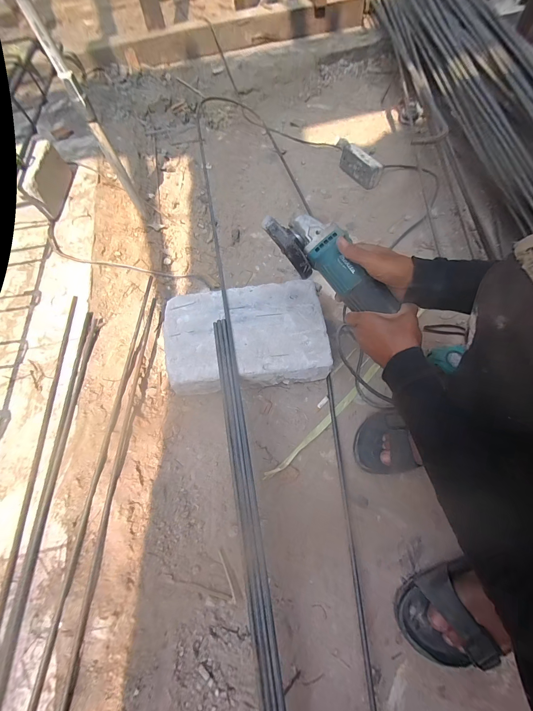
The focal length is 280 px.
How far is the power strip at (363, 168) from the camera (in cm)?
81.9
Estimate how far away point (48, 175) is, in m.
0.756
